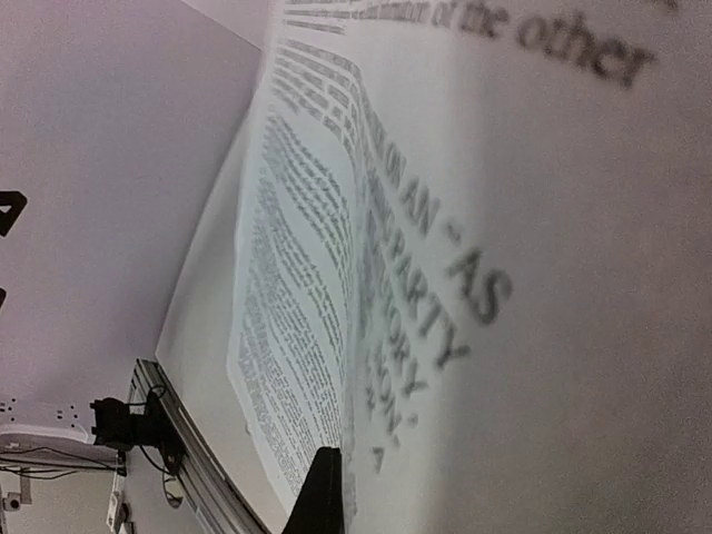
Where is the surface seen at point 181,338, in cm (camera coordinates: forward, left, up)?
(70.4, 33.0, -14.1)

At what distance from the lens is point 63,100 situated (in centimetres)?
51.8

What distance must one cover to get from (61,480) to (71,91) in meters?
0.898

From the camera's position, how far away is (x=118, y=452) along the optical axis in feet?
2.570

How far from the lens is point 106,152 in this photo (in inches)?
23.87

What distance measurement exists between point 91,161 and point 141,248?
0.207 m

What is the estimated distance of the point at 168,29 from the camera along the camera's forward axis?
0.601 meters

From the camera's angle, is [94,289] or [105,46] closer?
[105,46]

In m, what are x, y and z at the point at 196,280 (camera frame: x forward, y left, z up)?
(0.717, 0.300, -0.026)

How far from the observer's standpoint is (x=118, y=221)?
0.662m

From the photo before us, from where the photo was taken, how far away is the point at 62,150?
54.7 centimetres

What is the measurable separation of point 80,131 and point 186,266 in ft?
1.176

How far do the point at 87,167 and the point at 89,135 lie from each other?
61 mm

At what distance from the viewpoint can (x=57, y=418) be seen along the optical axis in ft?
1.568

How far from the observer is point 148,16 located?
56.3 cm

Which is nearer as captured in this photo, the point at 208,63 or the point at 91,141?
the point at 91,141

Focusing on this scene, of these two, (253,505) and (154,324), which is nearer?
(253,505)

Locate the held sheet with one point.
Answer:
(523, 278)
